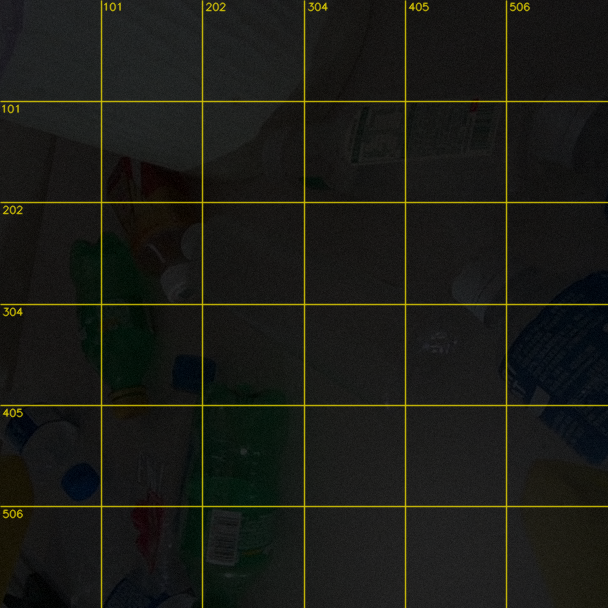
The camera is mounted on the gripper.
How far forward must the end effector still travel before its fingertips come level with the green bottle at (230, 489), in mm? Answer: 141 millimetres
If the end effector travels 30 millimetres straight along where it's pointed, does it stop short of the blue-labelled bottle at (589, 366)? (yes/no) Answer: Yes
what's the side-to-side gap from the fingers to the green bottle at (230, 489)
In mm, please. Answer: Left: 26 millimetres
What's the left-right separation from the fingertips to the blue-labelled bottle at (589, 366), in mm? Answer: Right: 107 millimetres
